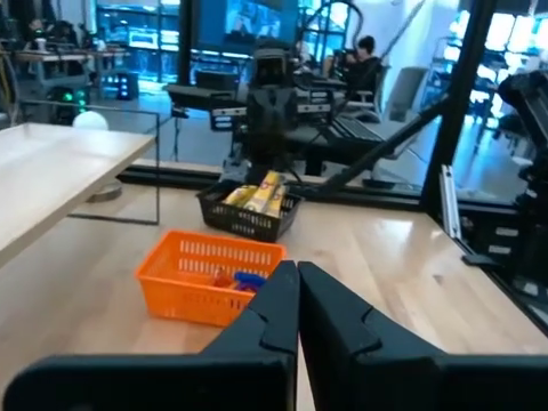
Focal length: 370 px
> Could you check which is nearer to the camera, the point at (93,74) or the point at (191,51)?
the point at (191,51)
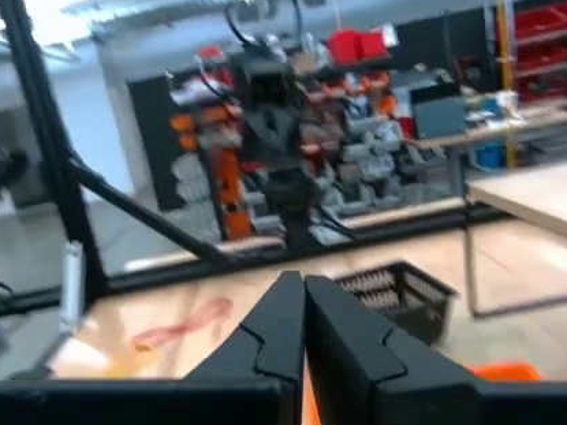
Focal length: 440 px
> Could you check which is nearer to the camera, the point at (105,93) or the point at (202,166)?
the point at (202,166)
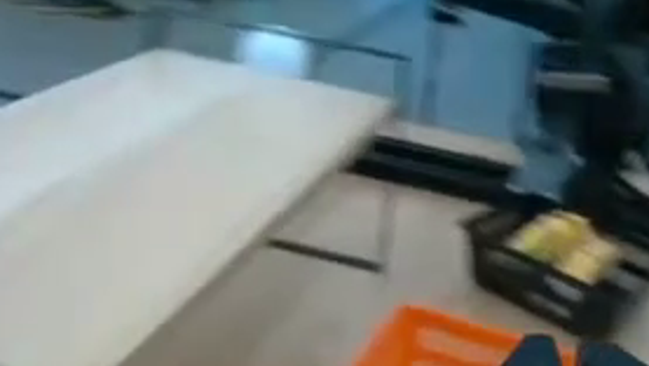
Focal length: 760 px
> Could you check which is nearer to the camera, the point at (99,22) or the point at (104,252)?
the point at (104,252)
